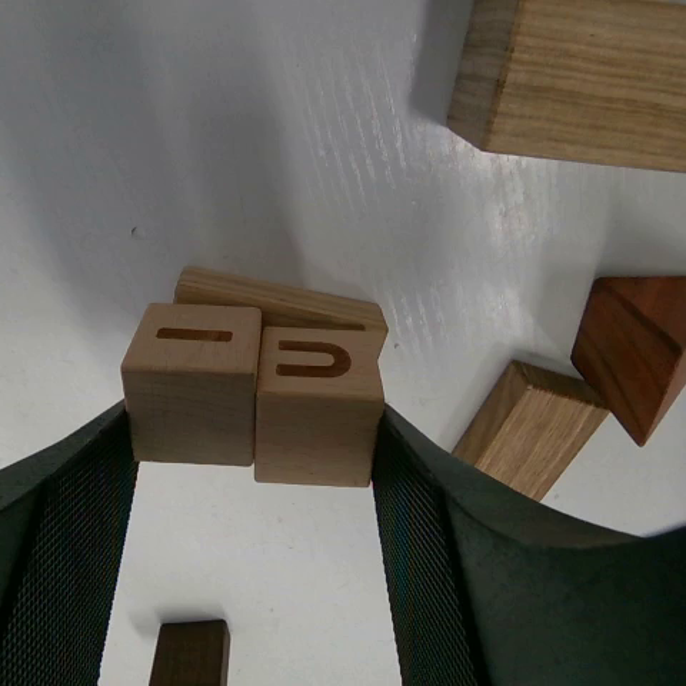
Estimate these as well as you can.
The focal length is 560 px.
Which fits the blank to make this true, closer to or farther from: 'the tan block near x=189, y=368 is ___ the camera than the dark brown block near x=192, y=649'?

Closer to

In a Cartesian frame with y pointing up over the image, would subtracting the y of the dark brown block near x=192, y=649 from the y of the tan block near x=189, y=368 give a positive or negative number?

Positive

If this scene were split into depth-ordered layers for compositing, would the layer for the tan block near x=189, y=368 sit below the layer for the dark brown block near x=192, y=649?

No

